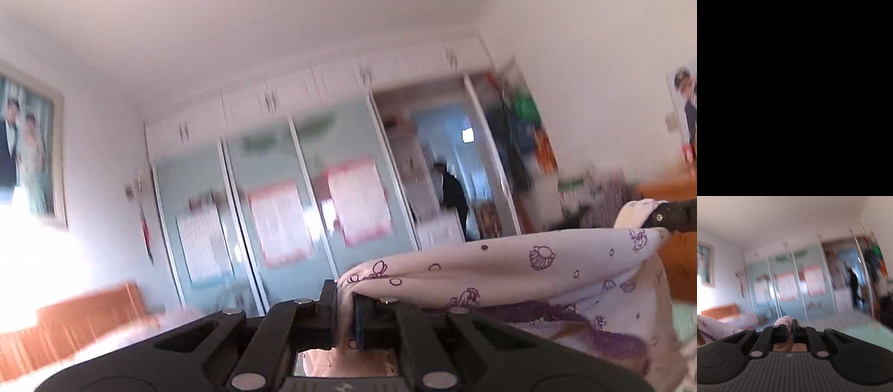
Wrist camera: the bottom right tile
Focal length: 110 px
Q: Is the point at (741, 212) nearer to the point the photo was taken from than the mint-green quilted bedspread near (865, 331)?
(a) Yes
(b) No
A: (b) No
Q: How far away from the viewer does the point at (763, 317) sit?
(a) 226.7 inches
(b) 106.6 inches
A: (b) 106.6 inches
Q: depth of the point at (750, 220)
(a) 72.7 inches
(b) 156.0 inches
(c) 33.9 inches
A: (a) 72.7 inches
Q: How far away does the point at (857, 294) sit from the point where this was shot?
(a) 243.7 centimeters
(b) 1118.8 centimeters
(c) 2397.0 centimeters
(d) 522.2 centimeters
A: (a) 243.7 centimeters
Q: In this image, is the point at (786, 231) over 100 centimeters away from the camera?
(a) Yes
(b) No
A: (a) Yes
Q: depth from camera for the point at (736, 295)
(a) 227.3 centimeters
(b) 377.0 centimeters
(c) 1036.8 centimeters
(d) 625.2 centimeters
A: (a) 227.3 centimeters
